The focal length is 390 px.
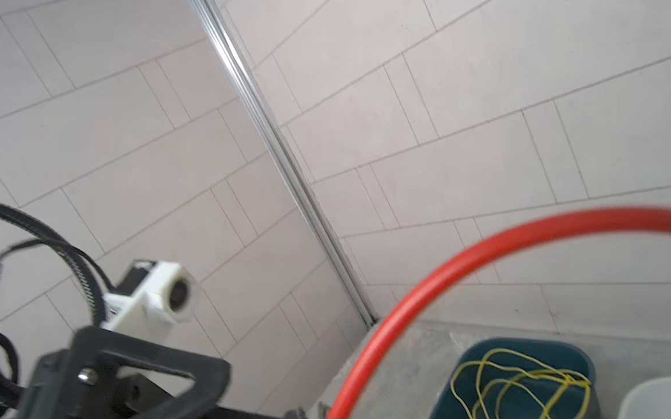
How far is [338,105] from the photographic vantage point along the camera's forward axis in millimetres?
691

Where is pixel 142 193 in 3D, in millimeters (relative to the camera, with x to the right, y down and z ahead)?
(-340, -25, 663)

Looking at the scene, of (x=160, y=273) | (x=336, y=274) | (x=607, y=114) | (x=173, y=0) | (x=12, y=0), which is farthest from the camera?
(x=336, y=274)

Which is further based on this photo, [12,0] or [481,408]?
[12,0]

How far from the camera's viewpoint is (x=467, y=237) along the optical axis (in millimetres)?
657

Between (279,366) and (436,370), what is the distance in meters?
0.31

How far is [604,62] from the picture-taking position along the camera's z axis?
0.43 metres

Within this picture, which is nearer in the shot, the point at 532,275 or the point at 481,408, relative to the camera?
the point at 481,408

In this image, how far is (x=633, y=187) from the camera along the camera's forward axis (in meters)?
0.47

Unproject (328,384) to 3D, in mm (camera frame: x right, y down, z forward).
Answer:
(-19, 357, 846)

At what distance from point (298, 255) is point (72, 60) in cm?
53.0

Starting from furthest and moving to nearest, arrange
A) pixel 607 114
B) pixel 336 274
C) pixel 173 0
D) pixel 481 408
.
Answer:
pixel 336 274
pixel 173 0
pixel 481 408
pixel 607 114

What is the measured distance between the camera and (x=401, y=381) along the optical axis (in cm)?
67.9

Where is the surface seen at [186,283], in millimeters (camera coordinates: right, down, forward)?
(-106, 49, 269)

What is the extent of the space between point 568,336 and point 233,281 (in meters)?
0.57

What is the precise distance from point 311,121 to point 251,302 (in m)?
0.35

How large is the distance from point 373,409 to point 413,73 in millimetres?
507

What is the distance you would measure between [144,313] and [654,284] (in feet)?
1.93

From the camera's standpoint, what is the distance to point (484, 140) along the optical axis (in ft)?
1.84

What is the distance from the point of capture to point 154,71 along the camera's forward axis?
70.0 centimetres

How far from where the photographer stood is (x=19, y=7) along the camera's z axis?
58.5 centimetres

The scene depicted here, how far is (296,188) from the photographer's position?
0.84 meters

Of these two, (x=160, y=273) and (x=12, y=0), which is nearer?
(x=160, y=273)
